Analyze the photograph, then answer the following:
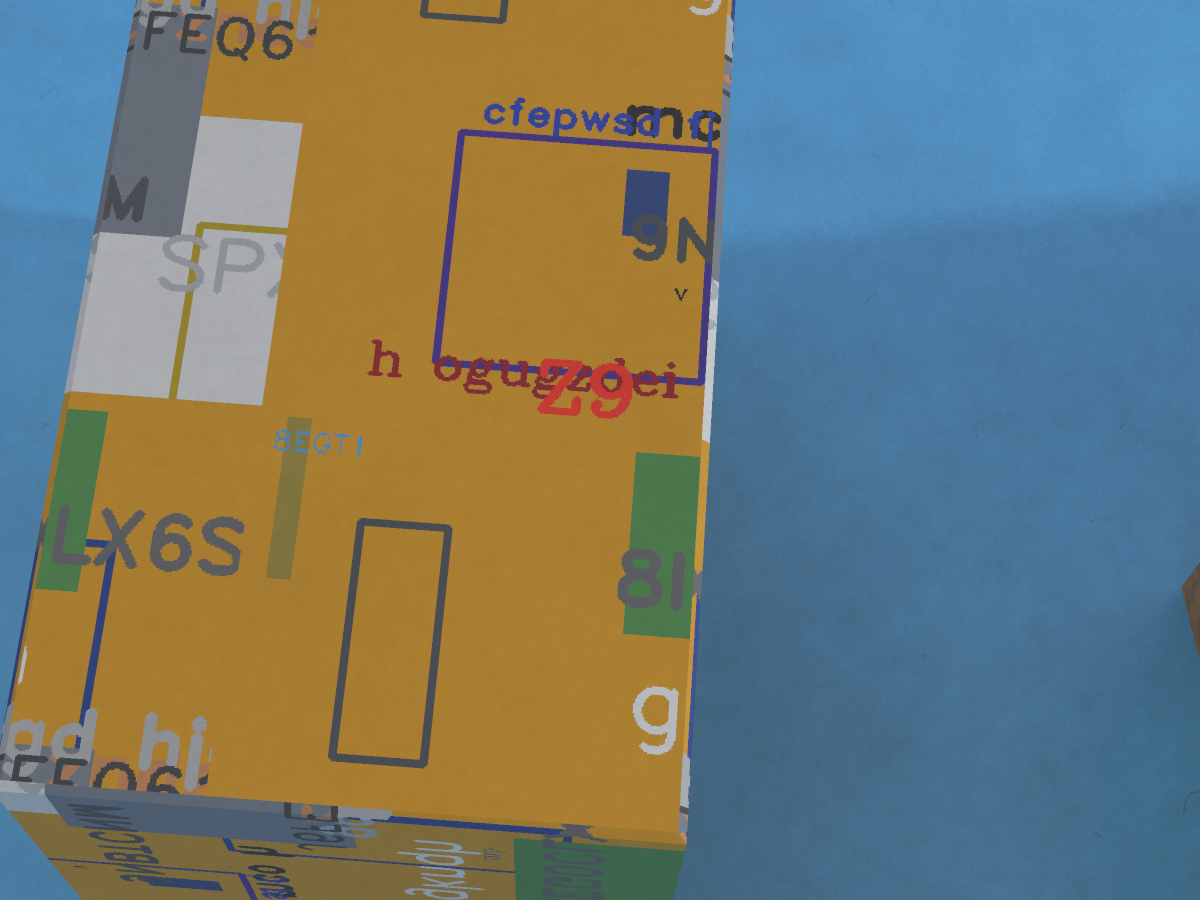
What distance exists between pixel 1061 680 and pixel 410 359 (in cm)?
23.9

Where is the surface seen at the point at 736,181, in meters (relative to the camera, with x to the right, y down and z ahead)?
(0.028, -0.055, 0.466)

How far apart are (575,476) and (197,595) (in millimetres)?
36

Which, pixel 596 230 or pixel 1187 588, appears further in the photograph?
pixel 1187 588

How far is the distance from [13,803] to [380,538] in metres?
0.04

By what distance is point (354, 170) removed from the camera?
0.734 feet

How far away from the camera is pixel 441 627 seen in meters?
0.20

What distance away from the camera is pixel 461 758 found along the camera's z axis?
20.0cm

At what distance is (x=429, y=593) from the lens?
20.7cm

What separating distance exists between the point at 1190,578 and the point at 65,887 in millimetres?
212

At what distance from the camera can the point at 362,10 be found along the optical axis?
0.23 m

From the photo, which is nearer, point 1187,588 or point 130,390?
point 130,390

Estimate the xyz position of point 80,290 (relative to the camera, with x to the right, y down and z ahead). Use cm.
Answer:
(-10.3, -3.1, 45.2)

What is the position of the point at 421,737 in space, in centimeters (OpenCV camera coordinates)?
(-1.6, 2.5, 20.1)

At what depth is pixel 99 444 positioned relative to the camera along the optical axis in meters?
0.21

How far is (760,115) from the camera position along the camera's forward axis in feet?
1.55

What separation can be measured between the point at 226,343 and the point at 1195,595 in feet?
0.85

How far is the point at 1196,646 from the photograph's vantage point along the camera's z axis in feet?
1.41

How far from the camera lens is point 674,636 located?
8.09 inches

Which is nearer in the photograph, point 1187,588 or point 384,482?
point 384,482

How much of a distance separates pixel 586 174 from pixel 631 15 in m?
0.02
